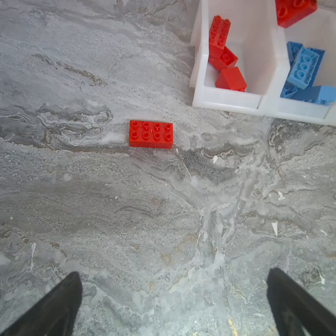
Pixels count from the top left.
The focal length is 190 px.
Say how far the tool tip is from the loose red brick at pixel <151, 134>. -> The fingertips are 21.1 centimeters from the loose red brick at pixel <151, 134>.
